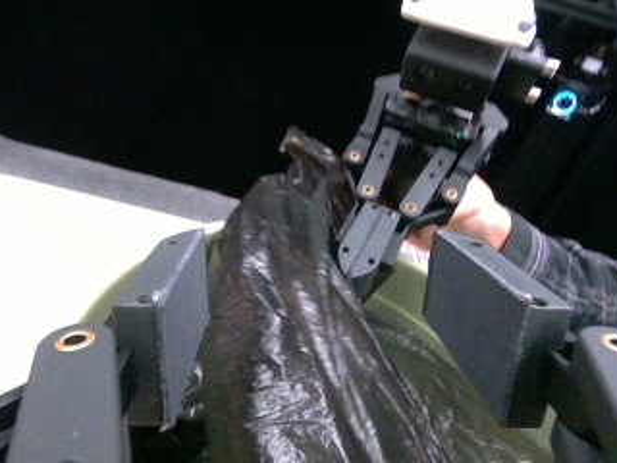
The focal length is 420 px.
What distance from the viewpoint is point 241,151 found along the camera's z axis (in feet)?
4.497

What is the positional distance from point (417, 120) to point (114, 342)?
0.196 meters

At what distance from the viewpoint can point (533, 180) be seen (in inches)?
52.24

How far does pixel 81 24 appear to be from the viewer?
1.155 m

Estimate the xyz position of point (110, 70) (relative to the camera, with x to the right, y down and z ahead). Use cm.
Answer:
(-60.1, -48.9, 122.9)

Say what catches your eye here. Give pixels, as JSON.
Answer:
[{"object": "bag", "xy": [288, 338]}]

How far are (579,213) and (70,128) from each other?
1605 mm

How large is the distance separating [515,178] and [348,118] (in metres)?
0.560

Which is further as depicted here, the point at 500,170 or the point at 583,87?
the point at 500,170

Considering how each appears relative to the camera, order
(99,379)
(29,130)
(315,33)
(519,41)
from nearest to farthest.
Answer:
(99,379) < (519,41) < (315,33) < (29,130)

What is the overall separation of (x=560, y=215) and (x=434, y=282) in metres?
1.366

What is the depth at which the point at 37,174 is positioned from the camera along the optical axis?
1.348m

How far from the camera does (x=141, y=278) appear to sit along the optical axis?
76mm

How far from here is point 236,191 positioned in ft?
4.782

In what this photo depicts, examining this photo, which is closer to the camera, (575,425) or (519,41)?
(575,425)

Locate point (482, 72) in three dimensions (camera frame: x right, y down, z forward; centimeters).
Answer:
(7.9, -7.2, 19.5)

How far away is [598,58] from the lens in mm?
1125

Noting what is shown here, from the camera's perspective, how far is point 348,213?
20.9 centimetres
